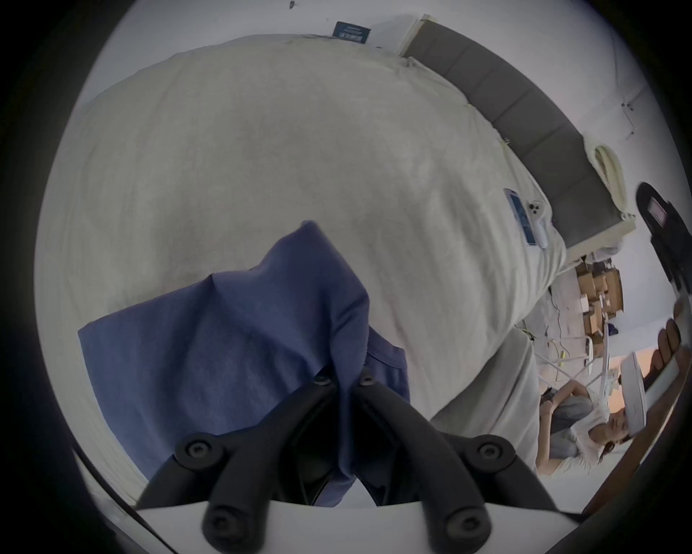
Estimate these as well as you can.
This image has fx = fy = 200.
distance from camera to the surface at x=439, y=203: 260 mm
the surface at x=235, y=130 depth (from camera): 186 mm
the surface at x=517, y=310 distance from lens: 278 mm
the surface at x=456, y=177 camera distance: 300 mm
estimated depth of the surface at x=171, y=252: 135 mm
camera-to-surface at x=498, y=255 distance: 282 mm
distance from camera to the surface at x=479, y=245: 268 mm
